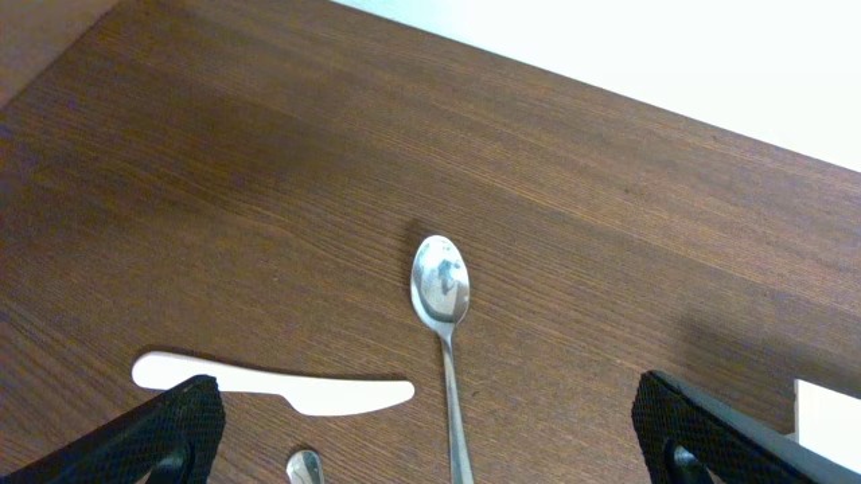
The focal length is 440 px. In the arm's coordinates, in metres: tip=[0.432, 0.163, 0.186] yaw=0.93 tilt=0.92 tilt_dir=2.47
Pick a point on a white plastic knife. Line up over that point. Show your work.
White plastic knife: at (320, 397)
Going straight down, the gripper lands at: (412, 439)
Gap right in the picture ≈ -0.058 m
Gap up in the picture ≈ 0.023 m
Picture right, in the arm's axes = (cos(yaw), sin(yaw)) = (cos(0.93), sin(0.93)) = (0.598, 0.802)
Picture up, in the arm's axes = (-sin(yaw), cos(yaw)) = (-0.802, 0.598)
Move = gap right × picture right + gap up × picture up = -0.058 × (0.598, 0.802) + 0.023 × (-0.802, 0.598) = (-0.053, -0.033) m
New position = tip + move = (0.432, 0.163) + (-0.053, -0.033) = (0.379, 0.130) m
Length of the move = √((-0.053)² + (-0.033)²) = 0.062 m
Lined up before moving (within 0.02 m)? 0.062 ≥ 0.02, so no
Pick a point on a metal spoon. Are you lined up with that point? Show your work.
Metal spoon: at (440, 280)
Going straight down, the gripper lands at: (412, 439)
Gap right in the picture ≈ 0.016 m
Gap up in the picture ≈ 0.098 m
Picture right, in the arm's axes = (cos(yaw), sin(yaw)) = (cos(0.93), sin(0.93)) = (0.598, 0.802)
Picture up, in the arm's axes = (-sin(yaw), cos(yaw)) = (-0.802, 0.598)
Move = gap right × picture right + gap up × picture up = 0.016 × (0.598, 0.802) + 0.098 × (-0.802, 0.598) = (-0.069, 0.071) m
New position = tip + move = (0.432, 0.163) + (-0.069, 0.071) = (0.363, 0.234) m
Length of the move = √((-0.069)² + 0.071²) = 0.099 m
Lined up (within 0.02 m)? 0.099 ≥ 0.02, so no
